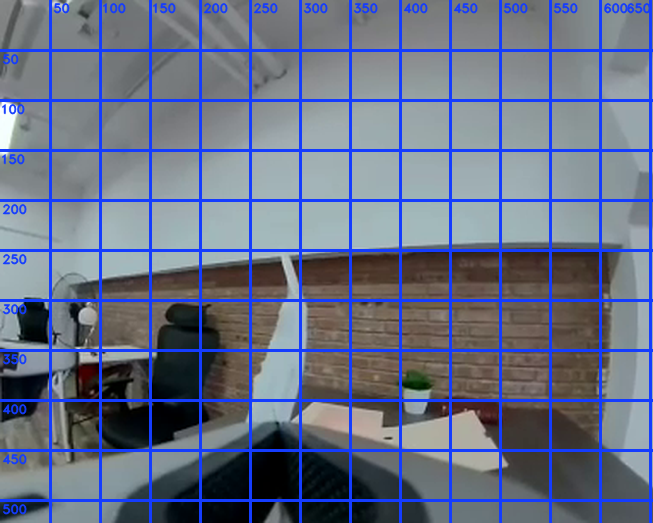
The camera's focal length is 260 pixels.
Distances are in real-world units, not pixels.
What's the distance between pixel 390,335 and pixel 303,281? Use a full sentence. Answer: The real-world distance between pixel 390,335 and pixel 303,281 is approximately 0.55 m.
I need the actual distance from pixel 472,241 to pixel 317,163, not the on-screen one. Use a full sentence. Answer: A string stretched from pixel 472,241 to pixel 317,163 would measure 0.86 m.
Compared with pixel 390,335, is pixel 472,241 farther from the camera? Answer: no
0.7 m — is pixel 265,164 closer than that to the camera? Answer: no
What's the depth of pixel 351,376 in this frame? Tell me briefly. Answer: The distance between the lens and pixel 351,376 is 1.20 m.
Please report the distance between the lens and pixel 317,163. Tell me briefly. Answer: The depth of pixel 317,163 is 1.39 m.
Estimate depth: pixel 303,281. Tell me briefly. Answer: Pixel 303,281 appears at a camera distance of 1.42 m.
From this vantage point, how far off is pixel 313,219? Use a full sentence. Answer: Relative to the camera, pixel 313,219 sits at a depth of 1.32 m.
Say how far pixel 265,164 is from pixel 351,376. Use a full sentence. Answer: A straight line from pixel 265,164 to pixel 351,376 would be 1.30 m long.
